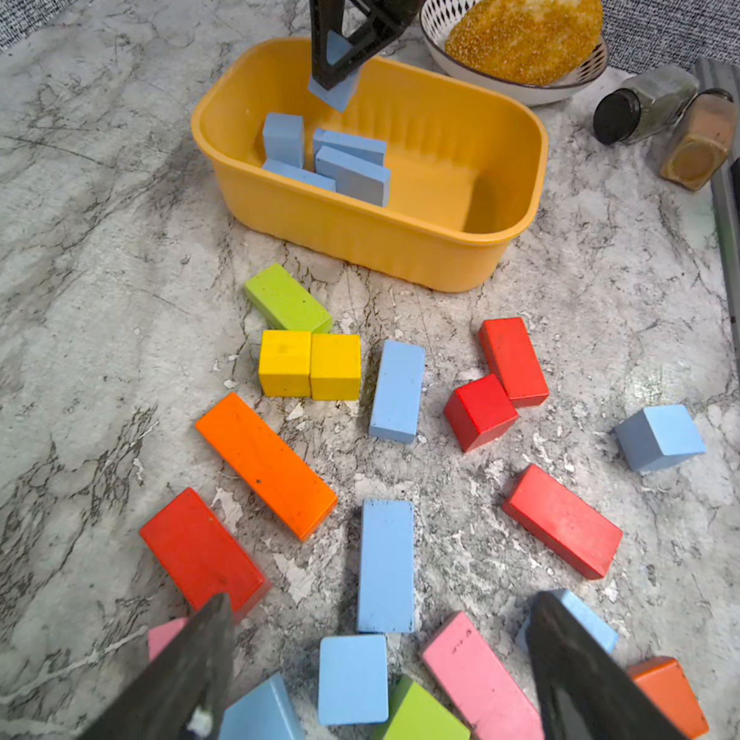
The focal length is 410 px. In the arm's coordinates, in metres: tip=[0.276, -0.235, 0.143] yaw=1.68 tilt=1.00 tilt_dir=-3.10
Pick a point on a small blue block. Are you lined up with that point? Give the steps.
Small blue block: at (351, 680)
Where the gripper would land, going straight down: (350, 622)
Offset right in the picture: about 0.000 m
Offset up in the picture: about -0.020 m
Picture right, in the arm's axes = (cos(yaw), sin(yaw)) = (cos(1.68), sin(1.68)) = (-0.109, 0.994)
Picture up, in the arm's axes = (-sin(yaw), cos(yaw)) = (-0.994, -0.109)
Move = offset right * picture right + offset up * picture up = 0.000 * (-0.109, 0.994) + (-0.020) * (-0.994, -0.109) = (0.020, 0.002) m
Goal = tip + move = (0.276, -0.235) + (0.020, 0.002) = (0.296, -0.233) m
Length of the move = sqrt(0.020^2 + 0.002^2) = 0.02010 m
Lined up (within 0.02 m)? 0.02010 >= 0.02, so no
